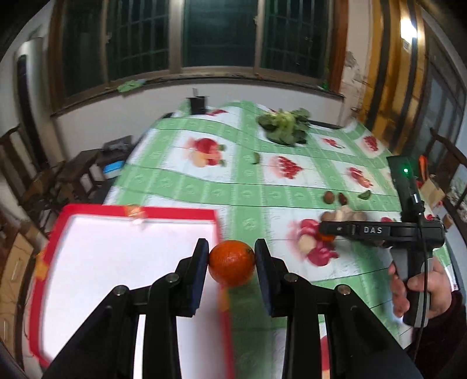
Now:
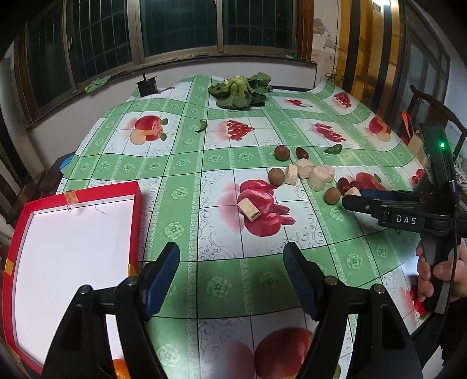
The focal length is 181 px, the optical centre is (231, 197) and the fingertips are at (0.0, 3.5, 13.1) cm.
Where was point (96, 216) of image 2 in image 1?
[164, 234]
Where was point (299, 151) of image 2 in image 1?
[341, 196]
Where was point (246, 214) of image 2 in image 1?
[305, 248]
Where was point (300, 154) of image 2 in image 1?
[342, 199]
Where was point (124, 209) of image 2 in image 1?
[196, 231]
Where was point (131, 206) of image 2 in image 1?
[209, 231]
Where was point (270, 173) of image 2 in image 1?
[323, 216]
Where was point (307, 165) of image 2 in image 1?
[349, 211]
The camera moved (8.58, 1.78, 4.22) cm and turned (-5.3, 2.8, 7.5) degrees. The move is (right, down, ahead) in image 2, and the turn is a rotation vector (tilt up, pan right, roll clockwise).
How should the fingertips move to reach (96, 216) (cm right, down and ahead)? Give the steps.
Match in image 1: (164, 234)
Lens distortion: too large to triangulate
Depth by eye ~ 19.5 cm
Right of the camera ~ -18.4 cm
Down from the camera ~ 2.6 cm
Offset = (right, down, depth) - fingertips = (-18.4, 2.6, 19.5) - (0.0, 3.5, 13.1) = (-18.4, -0.9, 6.4) cm
Would the fingertips close on that exact spot? no
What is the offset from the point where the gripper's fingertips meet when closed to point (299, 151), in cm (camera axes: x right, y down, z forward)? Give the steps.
Match in image 1: (341, 196)
Lens distortion: too large to triangulate
Depth by eye ~ 27.3 cm
Right of the camera ~ 11.1 cm
Down from the camera ~ -7.4 cm
Offset = (right, down, depth) - fingertips = (11.1, -7.4, 27.3) - (0.0, 3.5, 13.1) = (11.1, -10.9, 14.2) cm
Would the fingertips close on that exact spot? no
